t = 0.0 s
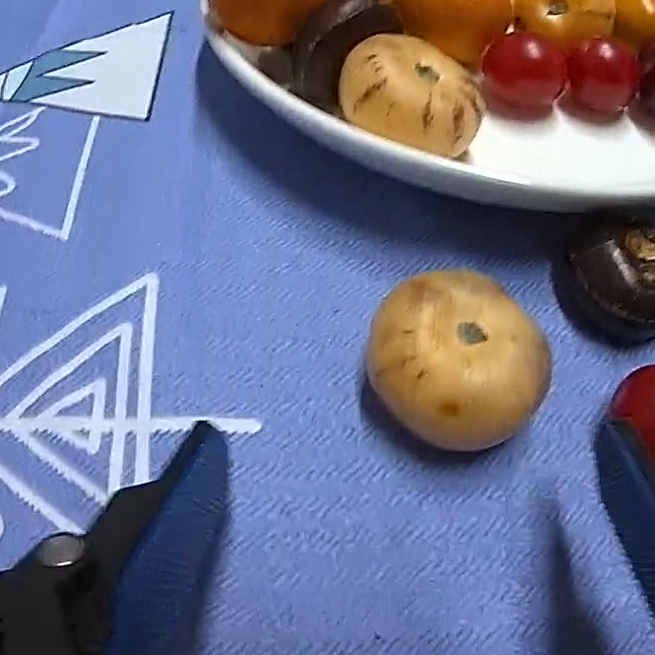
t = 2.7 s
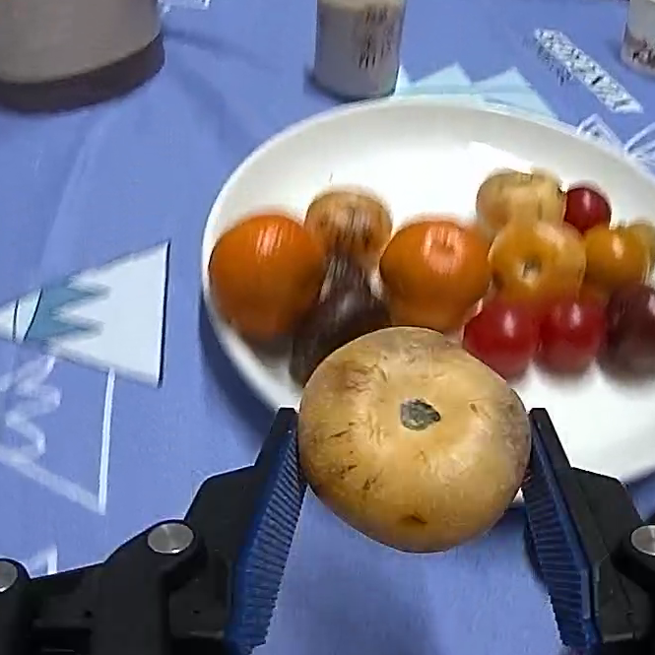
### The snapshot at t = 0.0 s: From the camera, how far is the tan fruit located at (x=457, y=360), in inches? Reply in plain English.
The distance between the camera and the tan fruit located at (x=457, y=360) comes out to 5.1 inches.

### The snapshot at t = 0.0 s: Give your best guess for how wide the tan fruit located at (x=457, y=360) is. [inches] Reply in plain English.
The span of the tan fruit located at (x=457, y=360) from edge to edge is 1.7 inches.

